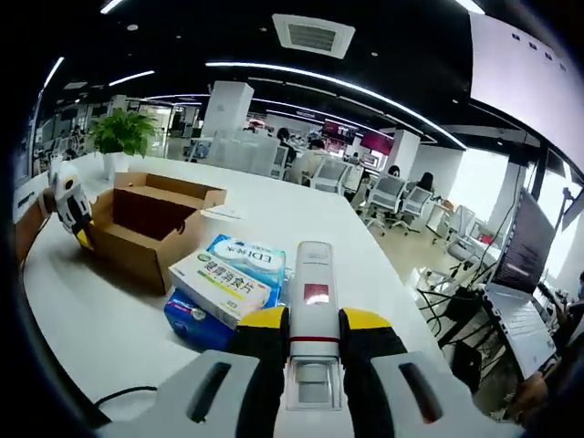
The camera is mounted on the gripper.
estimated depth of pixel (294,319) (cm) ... 10
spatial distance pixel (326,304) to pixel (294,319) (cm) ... 2
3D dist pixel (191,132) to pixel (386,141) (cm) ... 523
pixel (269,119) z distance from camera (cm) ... 506
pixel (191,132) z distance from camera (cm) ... 454
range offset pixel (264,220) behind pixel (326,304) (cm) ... 47
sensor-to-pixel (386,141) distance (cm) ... 305
